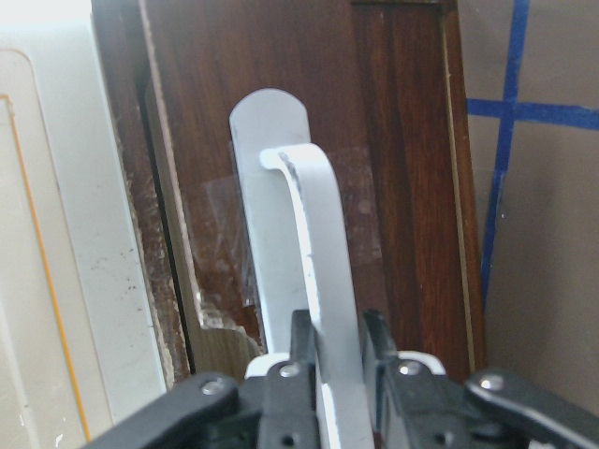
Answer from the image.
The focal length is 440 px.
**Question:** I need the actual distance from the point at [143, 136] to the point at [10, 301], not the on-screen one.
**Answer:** Approximately 3.7 inches.

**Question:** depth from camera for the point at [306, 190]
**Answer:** Approximately 5.3 inches.

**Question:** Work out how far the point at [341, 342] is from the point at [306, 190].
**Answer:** Approximately 2.0 inches.

